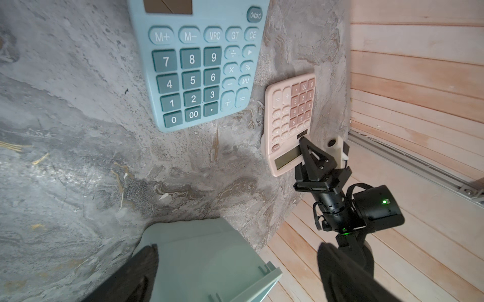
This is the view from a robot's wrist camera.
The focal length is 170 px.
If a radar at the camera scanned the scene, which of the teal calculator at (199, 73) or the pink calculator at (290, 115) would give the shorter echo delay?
the teal calculator
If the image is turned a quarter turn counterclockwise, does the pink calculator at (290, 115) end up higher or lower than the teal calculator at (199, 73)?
higher
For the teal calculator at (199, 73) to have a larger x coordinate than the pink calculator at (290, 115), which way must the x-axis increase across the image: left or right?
left
